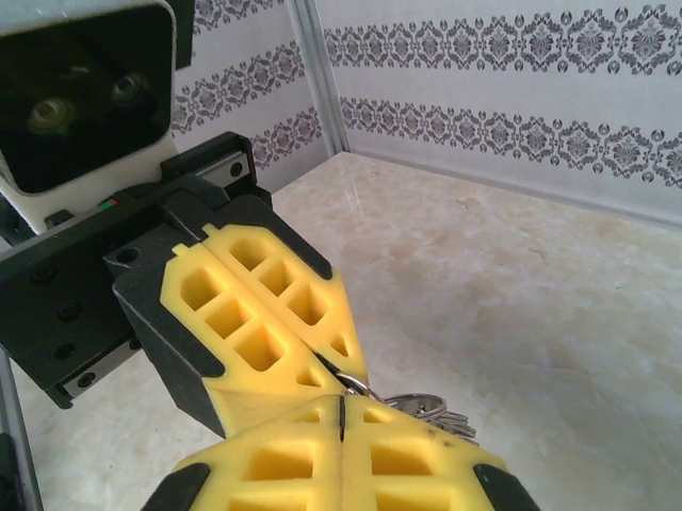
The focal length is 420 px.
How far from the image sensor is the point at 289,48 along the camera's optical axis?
2.675 feet

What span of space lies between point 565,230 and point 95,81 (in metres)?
0.58

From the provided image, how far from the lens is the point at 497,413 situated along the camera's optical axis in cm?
38.3

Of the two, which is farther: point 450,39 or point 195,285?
point 450,39

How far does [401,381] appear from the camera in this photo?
1.424 ft

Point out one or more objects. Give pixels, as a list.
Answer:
- keyring (425, 405)

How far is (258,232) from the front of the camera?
0.13 m

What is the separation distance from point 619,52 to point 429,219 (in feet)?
1.00

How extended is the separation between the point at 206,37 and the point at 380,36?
30.0 centimetres

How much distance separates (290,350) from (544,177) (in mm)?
639

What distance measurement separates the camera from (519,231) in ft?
1.88

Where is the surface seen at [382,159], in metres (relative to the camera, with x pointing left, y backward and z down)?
(-0.086, -0.887, -0.213)

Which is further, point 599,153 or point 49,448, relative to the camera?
point 599,153

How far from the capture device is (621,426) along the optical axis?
34.9 centimetres

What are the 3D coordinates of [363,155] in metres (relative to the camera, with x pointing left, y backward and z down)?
(-0.048, -0.889, -0.221)

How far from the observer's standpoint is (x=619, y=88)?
0.50 metres

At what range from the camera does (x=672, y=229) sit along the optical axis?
513 millimetres

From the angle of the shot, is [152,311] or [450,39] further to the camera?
[450,39]
